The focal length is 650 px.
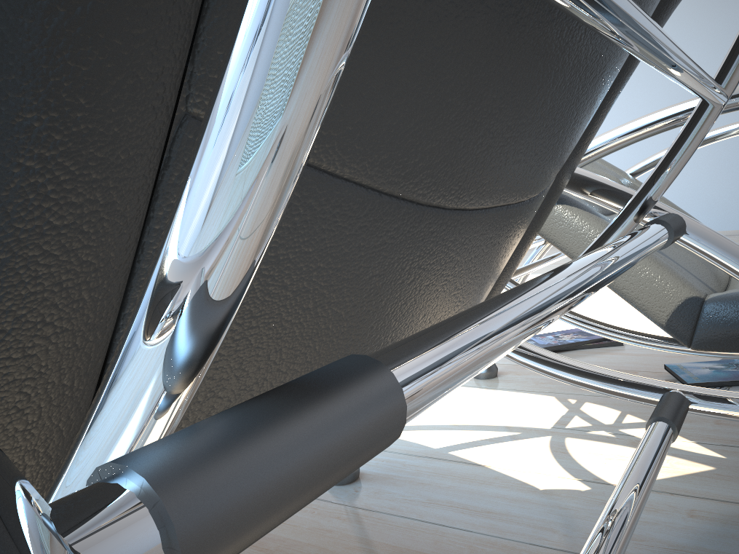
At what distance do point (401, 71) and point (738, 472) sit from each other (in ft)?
3.98

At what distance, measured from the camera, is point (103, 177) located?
0.22m

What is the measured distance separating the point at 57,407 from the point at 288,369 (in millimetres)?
130

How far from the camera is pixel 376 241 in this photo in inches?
13.7

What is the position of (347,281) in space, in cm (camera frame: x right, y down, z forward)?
(-1, 0, 35)

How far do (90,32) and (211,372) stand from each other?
185mm

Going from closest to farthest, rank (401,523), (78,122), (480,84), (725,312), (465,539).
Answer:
(78,122) → (480,84) → (725,312) → (465,539) → (401,523)

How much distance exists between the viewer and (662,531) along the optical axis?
40.3 inches

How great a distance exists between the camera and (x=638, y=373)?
72.7 inches

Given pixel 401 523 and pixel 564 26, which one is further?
pixel 401 523

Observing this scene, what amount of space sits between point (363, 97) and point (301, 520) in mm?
1055

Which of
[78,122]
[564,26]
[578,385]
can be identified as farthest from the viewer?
[578,385]

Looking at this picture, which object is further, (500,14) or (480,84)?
(480,84)

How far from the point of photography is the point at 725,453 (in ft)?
4.20

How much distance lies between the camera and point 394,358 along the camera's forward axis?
0.69 ft

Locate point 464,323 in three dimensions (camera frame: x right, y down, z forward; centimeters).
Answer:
(4, 2, 25)

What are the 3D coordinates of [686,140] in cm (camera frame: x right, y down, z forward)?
(32, -14, 65)

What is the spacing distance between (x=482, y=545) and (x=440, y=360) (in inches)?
36.3

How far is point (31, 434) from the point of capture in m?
0.27

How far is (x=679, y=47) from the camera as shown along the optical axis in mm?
367

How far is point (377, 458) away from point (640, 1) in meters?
1.18

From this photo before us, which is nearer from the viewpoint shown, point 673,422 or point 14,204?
point 14,204

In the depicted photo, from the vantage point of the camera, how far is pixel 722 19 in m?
4.96
